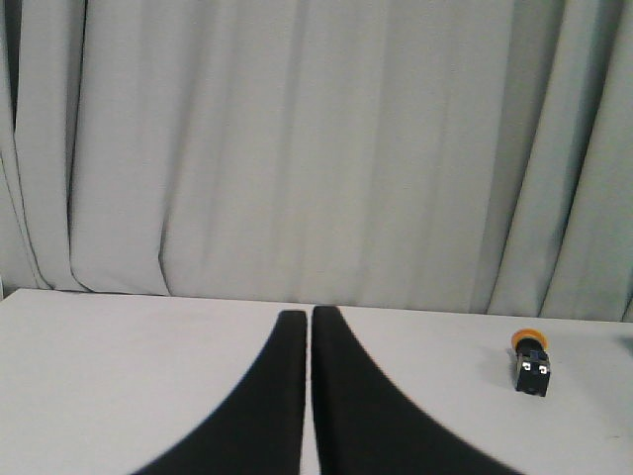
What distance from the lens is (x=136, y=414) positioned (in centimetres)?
45.1

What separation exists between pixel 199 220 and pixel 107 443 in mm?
300

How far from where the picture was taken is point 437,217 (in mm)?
655

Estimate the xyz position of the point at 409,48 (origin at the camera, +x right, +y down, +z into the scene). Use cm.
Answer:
(11.2, -20.1, 58.8)

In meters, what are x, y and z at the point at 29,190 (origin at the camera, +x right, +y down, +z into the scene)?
(-0.351, -0.030, 0.597)

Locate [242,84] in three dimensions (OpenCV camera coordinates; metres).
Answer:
(-0.091, -0.160, 0.593)

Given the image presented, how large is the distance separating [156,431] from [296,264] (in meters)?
0.294

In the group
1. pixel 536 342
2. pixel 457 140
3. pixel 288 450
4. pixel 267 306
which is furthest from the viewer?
pixel 267 306

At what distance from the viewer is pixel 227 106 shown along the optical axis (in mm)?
603

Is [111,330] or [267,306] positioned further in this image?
[267,306]

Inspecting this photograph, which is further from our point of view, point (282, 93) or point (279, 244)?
point (279, 244)

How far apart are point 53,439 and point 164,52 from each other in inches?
16.26

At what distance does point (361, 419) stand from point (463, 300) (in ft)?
2.203

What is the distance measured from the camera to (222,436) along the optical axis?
65mm

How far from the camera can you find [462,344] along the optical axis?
0.621 metres

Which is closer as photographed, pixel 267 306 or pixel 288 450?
pixel 288 450

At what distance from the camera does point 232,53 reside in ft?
1.912

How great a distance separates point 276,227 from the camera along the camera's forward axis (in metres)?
0.653

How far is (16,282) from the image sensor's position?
65.9 centimetres

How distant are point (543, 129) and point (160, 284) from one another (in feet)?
1.777

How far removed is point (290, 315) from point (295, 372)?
1.09 inches

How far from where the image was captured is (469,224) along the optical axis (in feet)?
2.164

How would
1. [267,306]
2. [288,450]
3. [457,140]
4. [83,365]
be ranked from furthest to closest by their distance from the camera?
[267,306], [457,140], [83,365], [288,450]
